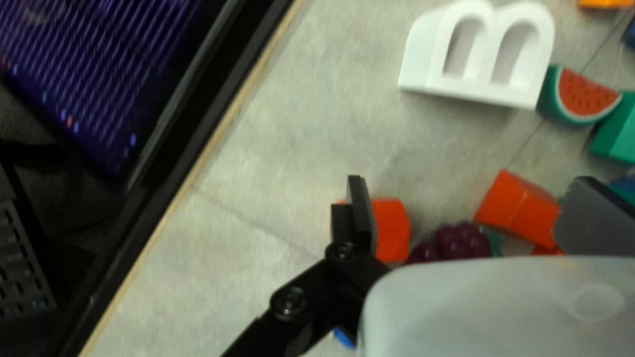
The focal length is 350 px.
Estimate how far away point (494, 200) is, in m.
0.235
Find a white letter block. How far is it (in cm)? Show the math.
Location: (479, 47)
Endpoints: (408, 36), (549, 58)
Span in the image = √((549 − 408)² + (58 − 36)²) = 143 px
Physical span ≈ 7.4 cm
Distance from the camera = focal length × physical span ÷ span in the image = 350 × 7.4 ÷ 143 = 18.1 cm
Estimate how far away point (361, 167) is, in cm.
22.7
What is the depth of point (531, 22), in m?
0.175
